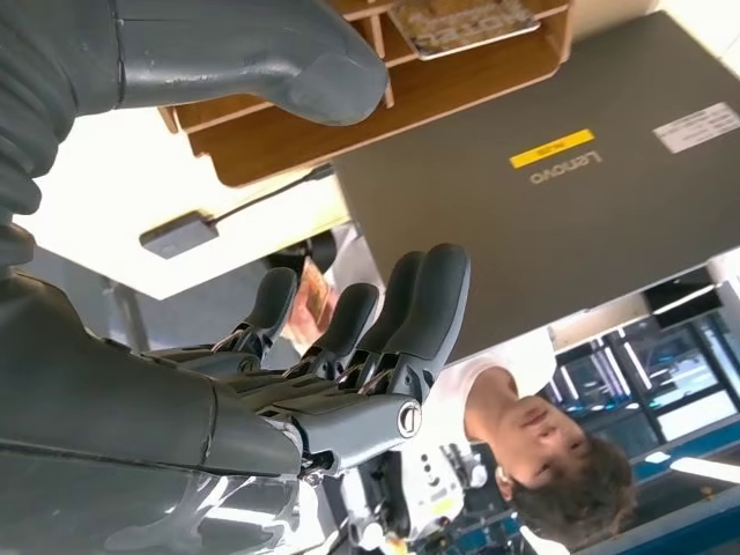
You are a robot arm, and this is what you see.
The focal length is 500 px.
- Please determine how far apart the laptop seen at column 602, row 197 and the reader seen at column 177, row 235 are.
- 17 inches
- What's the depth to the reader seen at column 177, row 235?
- 22 inches
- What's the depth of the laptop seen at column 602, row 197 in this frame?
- 16 inches
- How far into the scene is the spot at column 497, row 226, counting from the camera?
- 16 inches
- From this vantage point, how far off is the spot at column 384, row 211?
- 17 inches
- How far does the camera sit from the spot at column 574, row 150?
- 17 inches
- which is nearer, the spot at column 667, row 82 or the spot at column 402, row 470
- the spot at column 667, row 82
